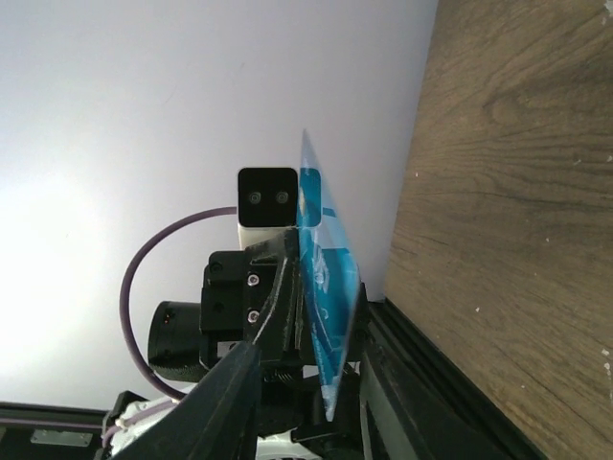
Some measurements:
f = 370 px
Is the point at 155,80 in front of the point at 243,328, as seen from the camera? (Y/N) N
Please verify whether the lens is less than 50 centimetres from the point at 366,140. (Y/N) N
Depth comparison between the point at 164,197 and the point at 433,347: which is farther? the point at 164,197
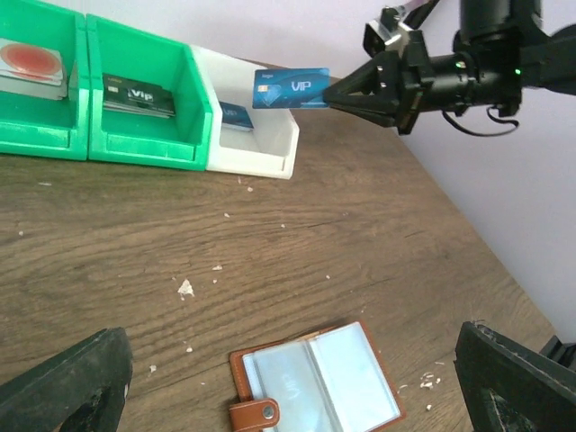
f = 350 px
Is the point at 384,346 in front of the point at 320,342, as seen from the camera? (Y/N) N
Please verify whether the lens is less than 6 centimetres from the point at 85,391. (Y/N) N
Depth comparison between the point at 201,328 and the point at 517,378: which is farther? the point at 201,328
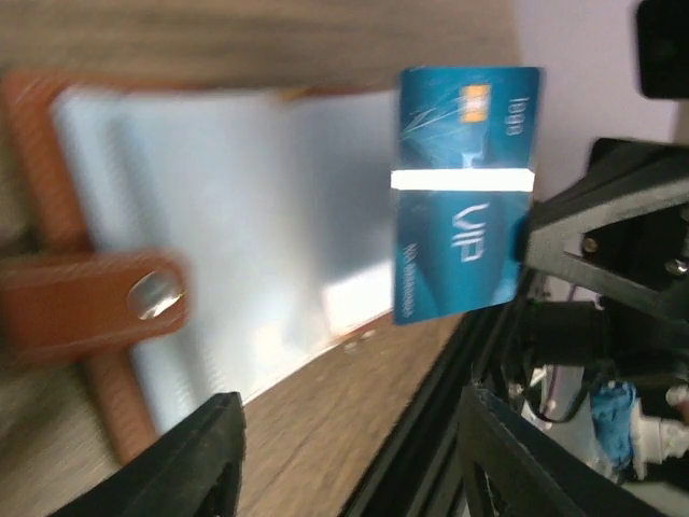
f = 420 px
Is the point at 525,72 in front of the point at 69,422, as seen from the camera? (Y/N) N
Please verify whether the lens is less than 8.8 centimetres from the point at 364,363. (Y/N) N
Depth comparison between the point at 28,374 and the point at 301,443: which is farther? the point at 301,443
